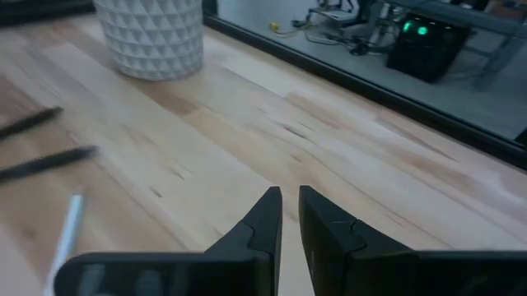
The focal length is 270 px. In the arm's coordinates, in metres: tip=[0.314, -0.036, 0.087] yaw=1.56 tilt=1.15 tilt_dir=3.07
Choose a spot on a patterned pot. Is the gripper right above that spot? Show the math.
Patterned pot: pixel (152, 28)
Spot straight below the gripper: (258, 287)
Gap right in the image: about -0.140 m
Gap up in the image: about 0.264 m
Image right, in the arm's axes = (cos(yaw), sin(yaw)) = (cos(1.56), sin(1.56)) = (0.011, 1.000)
Image up, in the arm's axes = (-sin(yaw), cos(yaw)) = (-1.000, 0.011)
Move = gap right * image right + gap up * image up = -0.140 * (0.011, 1.000) + 0.264 * (-1.000, 0.011) = (-0.266, -0.137) m
New position = tip + move = (0.314, -0.036) + (-0.266, -0.137) = (0.048, -0.173) m
Distance to move = sqrt((-0.266)^2 + (-0.137)^2) = 0.299 m
Lined up (within 0.02 m)? 0.299 >= 0.02, so no
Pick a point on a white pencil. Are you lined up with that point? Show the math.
White pencil: pixel (68, 234)
Spot straight below the gripper: (258, 287)
Gap right in the image: about -0.143 m
Gap up in the image: about 0.030 m
Image right, in the arm's axes = (cos(yaw), sin(yaw)) = (cos(1.56), sin(1.56)) = (0.011, 1.000)
Image up, in the arm's axes = (-sin(yaw), cos(yaw)) = (-1.000, 0.011)
Move = gap right * image right + gap up * image up = -0.143 * (0.011, 1.000) + 0.030 * (-1.000, 0.011) = (-0.032, -0.143) m
New position = tip + move = (0.314, -0.036) + (-0.032, -0.143) = (0.282, -0.179) m
Distance to move = sqrt((-0.032)^2 + (-0.143)^2) = 0.147 m
Lined up (within 0.02 m)? 0.147 >= 0.02, so no
